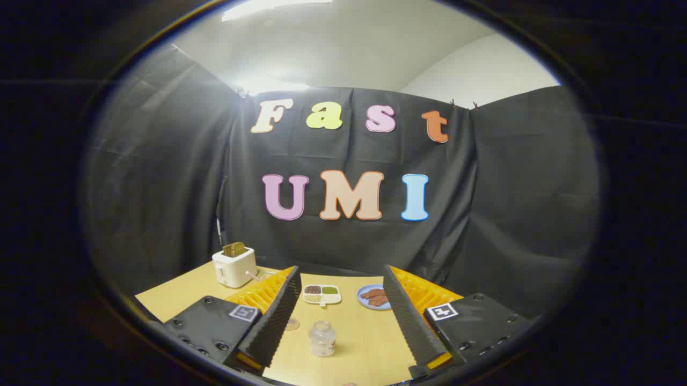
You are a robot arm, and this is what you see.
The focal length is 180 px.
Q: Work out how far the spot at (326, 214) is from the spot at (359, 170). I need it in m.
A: 0.344 metres
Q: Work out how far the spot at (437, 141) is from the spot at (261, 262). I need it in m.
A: 1.506 metres
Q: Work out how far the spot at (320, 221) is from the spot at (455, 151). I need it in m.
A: 0.995 metres
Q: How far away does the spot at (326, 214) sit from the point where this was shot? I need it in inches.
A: 39.5 inches
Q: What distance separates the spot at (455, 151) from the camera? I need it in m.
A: 0.955 metres
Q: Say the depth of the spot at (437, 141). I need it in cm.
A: 99.8 centimetres
